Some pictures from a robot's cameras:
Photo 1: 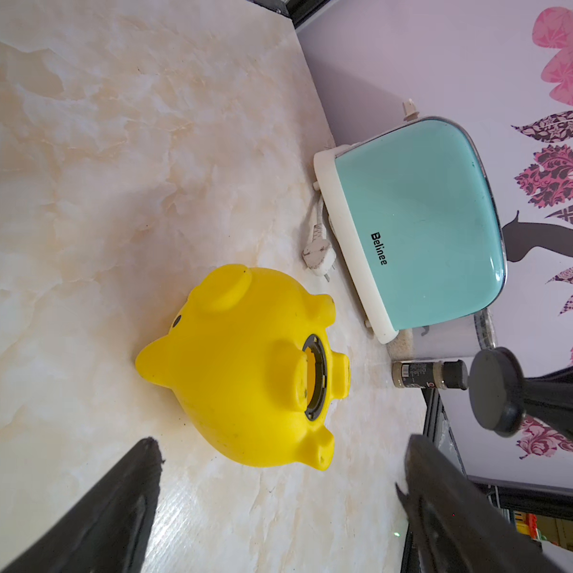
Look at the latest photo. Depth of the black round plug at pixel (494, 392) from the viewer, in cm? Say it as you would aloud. Fifteen centimetres.
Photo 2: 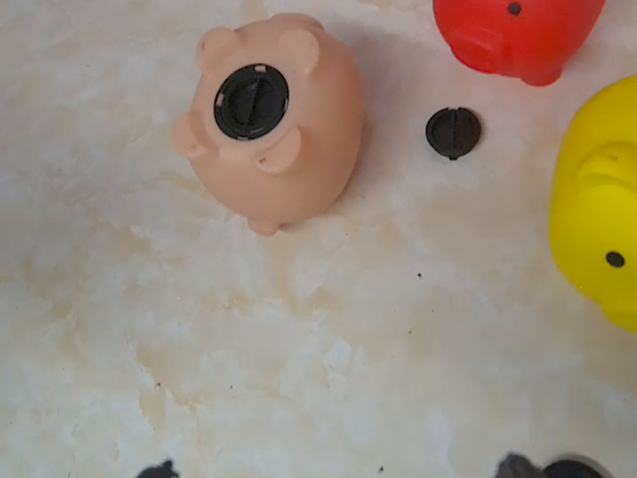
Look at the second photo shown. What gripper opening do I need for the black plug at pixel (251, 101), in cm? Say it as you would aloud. Four centimetres.
